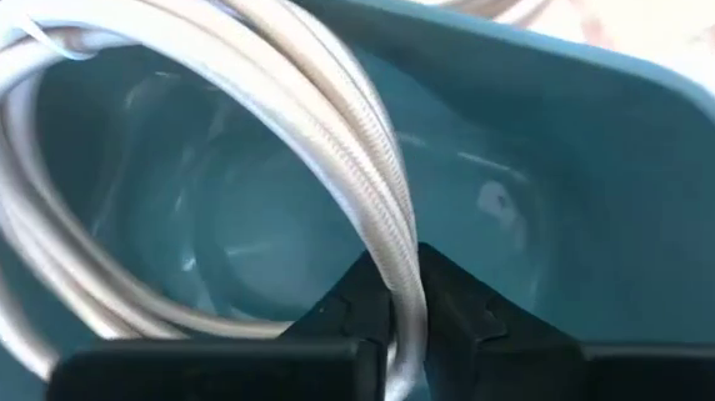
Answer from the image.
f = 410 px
> Need the vertical delta between the gripper's pointing axis and the teal bin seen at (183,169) in tool coordinates.
Target offset 0.5 cm up.
> Is the teal bin left or right of the gripper, and by how much?
Around 8.3 cm left.
> How much does the wrist need to advance for the fingertips to be even with the teal bin?
5.9 cm more.
